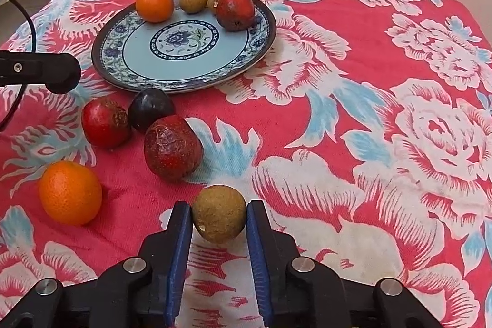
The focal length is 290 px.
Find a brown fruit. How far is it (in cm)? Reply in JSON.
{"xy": [218, 208], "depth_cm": 11.5}
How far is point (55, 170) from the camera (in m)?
0.13
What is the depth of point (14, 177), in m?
0.17
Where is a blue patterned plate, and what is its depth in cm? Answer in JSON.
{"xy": [184, 54], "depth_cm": 21.8}
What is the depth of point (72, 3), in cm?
31.4
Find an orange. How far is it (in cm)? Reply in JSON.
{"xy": [70, 191], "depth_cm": 12.9}
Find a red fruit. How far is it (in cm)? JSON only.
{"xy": [173, 150], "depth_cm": 13.9}
